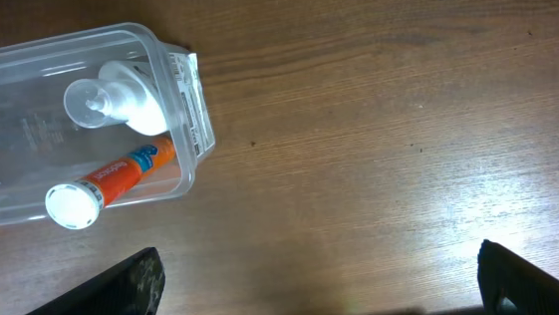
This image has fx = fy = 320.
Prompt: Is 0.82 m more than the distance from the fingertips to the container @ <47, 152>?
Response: yes

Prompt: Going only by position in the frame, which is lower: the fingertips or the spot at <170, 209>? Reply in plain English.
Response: The fingertips are lower in the frame.

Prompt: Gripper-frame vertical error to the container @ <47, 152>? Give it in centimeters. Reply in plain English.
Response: For the arm to point straight at the container @ <47, 152>, its up/down shift in the gripper's own frame is 8.2 cm down.

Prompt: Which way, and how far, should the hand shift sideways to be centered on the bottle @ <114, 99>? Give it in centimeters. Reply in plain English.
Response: The off-center distance of the bottle @ <114, 99> from the gripper centerline is 12.8 cm to the left.

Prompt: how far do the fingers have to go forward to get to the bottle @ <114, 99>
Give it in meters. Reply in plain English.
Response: Along the gripper's pointing direction, the bottle @ <114, 99> lies ahead of the fingertips by 0.133 m.

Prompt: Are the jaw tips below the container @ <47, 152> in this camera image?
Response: Yes.

